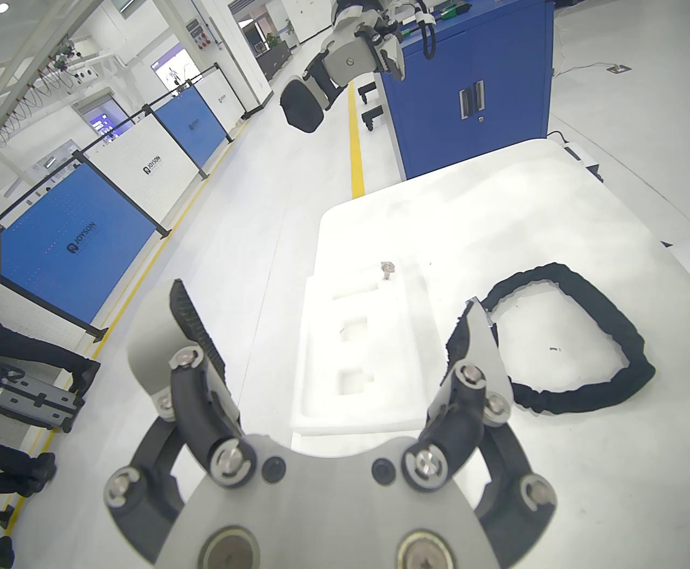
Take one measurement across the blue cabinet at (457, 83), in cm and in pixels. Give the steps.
True size ≈ 64.0 cm
Edges: (388, 105), (552, 54)
Size in the image = √((552 − 388)² + (105 − 54)²) = 172 px
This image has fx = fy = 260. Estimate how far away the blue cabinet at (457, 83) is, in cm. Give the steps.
Distance = focal length × true size ÷ size in the image = 260 × 64.0 ÷ 172 = 96.7 cm
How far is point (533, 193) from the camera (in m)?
0.499
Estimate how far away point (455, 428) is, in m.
0.069
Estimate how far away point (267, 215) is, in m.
2.364
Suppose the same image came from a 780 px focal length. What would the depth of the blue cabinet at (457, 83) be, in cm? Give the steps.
Distance = focal length × true size ÷ size in the image = 780 × 64.0 ÷ 172 = 290.2 cm
